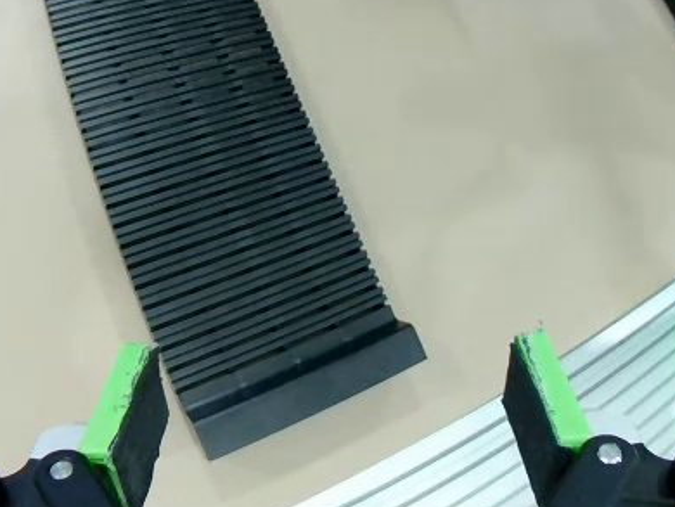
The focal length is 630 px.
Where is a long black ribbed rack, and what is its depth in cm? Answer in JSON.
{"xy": [272, 320], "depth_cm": 45.1}
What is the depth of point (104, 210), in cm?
45.4
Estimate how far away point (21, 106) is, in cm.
45.5
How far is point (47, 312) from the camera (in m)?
0.41
